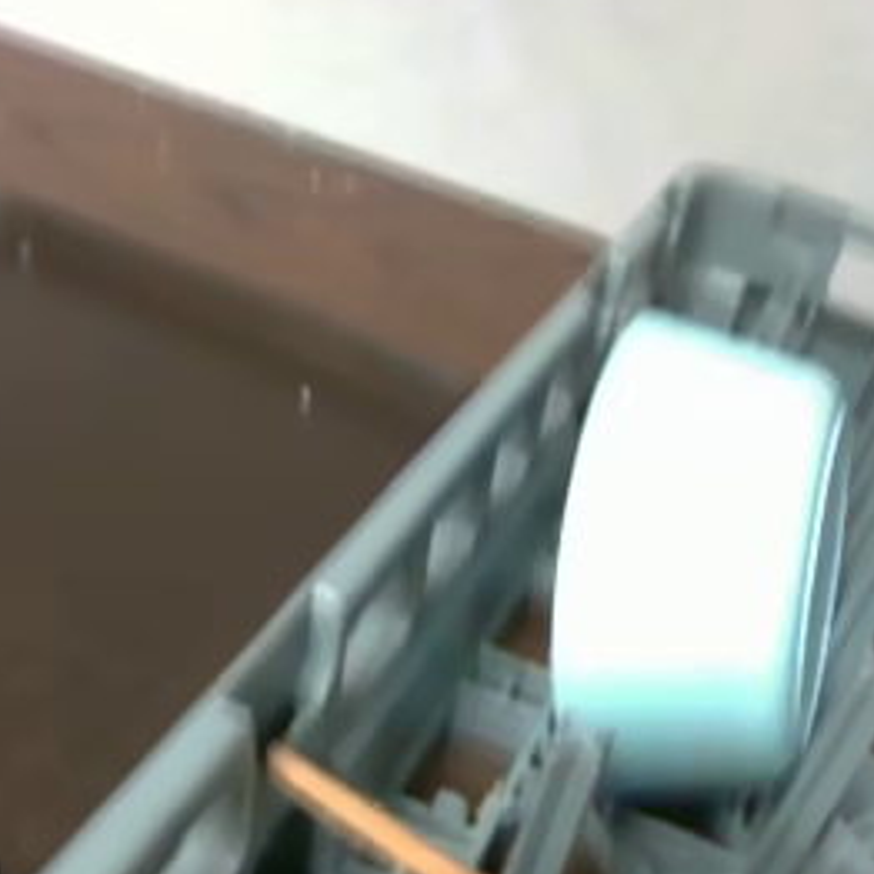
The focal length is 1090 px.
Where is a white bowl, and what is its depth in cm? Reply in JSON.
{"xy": [702, 532], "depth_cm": 21.7}
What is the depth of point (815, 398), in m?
0.239
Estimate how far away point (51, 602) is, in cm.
31.1
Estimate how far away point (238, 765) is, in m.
0.178
